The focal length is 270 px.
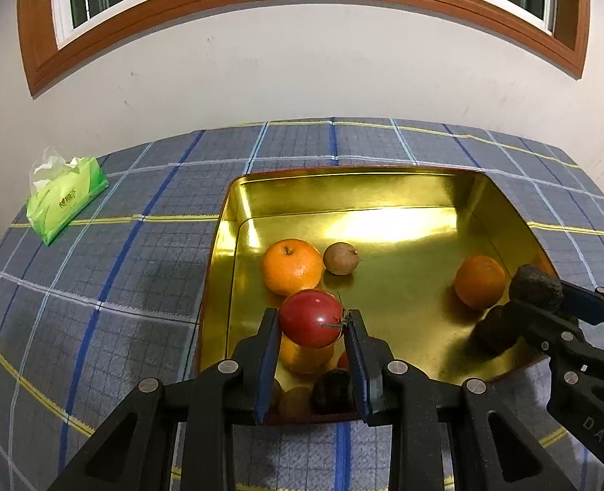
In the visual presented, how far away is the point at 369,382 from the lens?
0.072 meters

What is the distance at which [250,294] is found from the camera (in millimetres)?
193

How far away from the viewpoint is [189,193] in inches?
11.20

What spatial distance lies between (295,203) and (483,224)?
0.613 ft

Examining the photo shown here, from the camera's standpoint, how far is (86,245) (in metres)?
0.240

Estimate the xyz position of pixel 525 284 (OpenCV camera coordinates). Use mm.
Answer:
(127, 22, 111)

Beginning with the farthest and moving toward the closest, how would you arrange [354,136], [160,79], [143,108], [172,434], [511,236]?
1. [143,108]
2. [160,79]
3. [354,136]
4. [511,236]
5. [172,434]

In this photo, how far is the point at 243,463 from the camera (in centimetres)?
11.4

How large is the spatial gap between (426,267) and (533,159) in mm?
408

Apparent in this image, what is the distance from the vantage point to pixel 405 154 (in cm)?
32.2

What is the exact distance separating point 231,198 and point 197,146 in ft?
0.743

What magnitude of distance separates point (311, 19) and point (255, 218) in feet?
1.386

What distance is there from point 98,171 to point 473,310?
1.545 ft

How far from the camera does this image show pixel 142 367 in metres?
0.153

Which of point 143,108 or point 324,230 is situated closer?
point 324,230

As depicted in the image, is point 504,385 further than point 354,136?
No

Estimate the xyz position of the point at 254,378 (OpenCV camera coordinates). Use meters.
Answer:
(-0.015, 0.041, 0.074)

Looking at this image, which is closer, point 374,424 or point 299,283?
point 374,424

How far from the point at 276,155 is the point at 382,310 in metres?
0.237

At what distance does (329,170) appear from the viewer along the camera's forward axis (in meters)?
0.212

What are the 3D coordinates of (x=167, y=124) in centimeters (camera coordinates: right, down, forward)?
(-31.3, -27.8, 51.3)

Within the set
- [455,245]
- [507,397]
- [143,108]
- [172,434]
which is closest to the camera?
[172,434]

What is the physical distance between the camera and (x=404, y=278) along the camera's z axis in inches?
7.70
